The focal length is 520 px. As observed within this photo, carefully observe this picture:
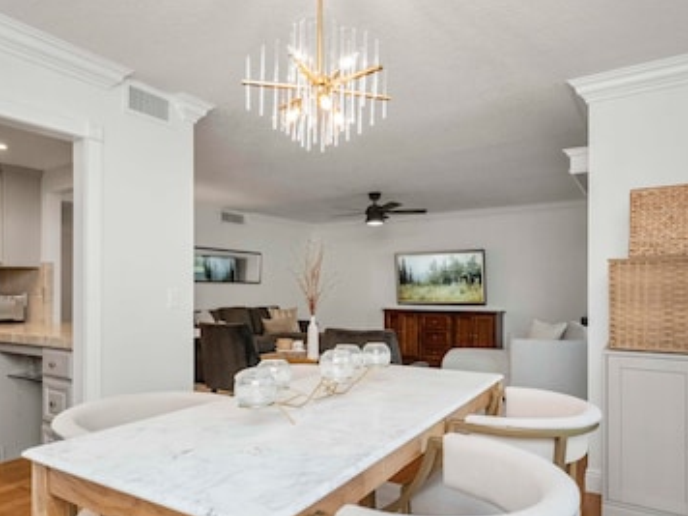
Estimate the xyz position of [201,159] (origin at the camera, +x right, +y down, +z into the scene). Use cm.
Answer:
(-134, -91, 484)

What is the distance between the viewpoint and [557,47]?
2.68 m

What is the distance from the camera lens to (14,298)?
4429 mm

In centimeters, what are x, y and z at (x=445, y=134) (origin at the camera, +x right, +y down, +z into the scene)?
(77, -94, 410)

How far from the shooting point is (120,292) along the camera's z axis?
2.85 meters

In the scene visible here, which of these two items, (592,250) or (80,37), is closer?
(80,37)

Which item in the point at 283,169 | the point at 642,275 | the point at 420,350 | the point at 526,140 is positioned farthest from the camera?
the point at 420,350

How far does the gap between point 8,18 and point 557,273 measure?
7.03 meters

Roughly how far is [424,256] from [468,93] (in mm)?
5314

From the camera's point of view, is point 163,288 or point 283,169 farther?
point 283,169

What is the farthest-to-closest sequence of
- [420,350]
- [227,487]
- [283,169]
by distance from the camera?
[420,350] → [283,169] → [227,487]

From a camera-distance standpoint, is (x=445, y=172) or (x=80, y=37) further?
(x=445, y=172)

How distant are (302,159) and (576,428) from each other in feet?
12.1

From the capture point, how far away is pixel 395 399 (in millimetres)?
1836

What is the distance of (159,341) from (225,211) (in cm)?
492

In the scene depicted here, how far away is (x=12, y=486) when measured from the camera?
304 centimetres

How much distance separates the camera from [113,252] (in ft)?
9.24

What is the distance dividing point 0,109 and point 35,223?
235 centimetres

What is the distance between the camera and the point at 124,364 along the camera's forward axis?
112 inches

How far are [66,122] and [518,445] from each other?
2562 millimetres

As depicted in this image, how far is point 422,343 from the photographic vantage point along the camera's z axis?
26.5 ft

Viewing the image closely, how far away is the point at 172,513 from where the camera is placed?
1.01m

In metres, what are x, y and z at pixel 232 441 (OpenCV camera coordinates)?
(-0.29, 0.48, 1.32)
